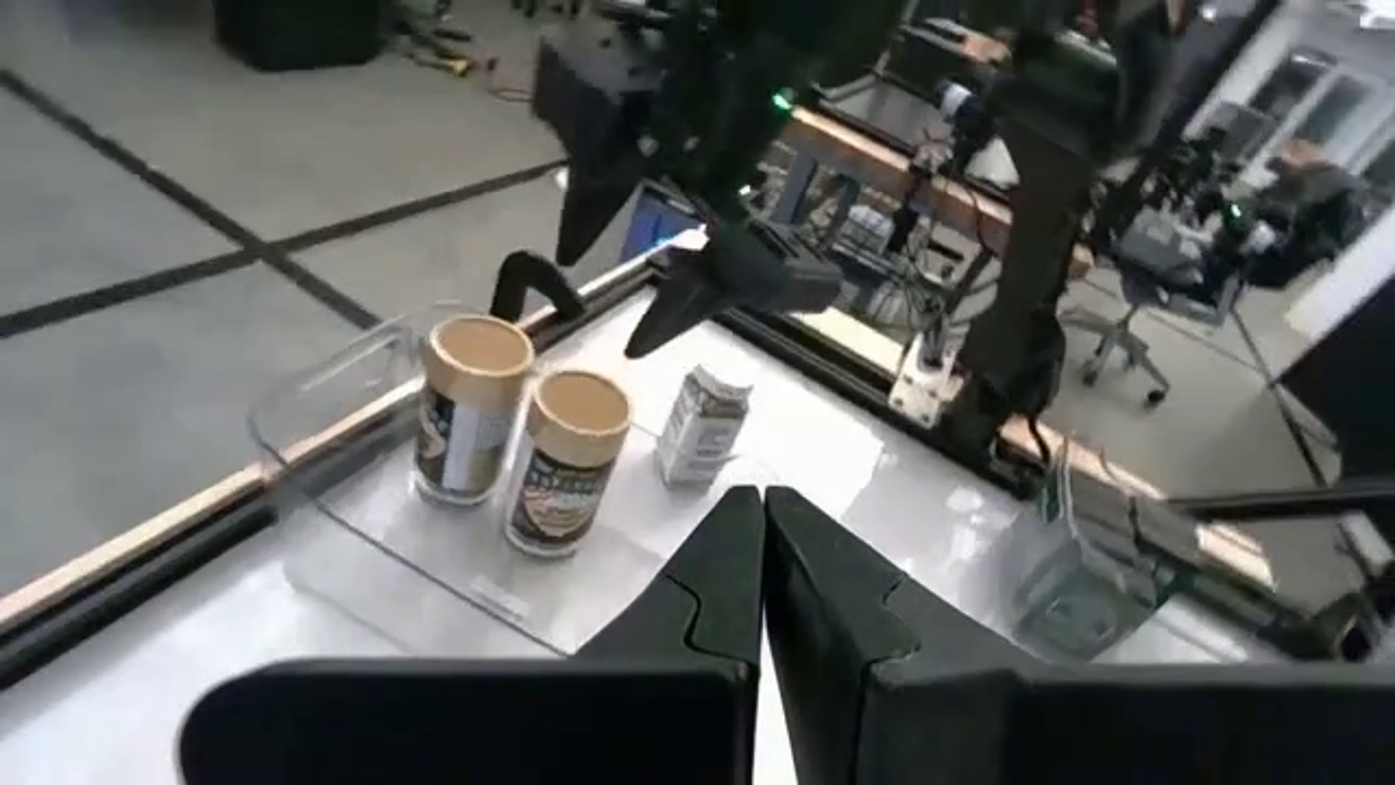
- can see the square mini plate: No.
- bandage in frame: No.
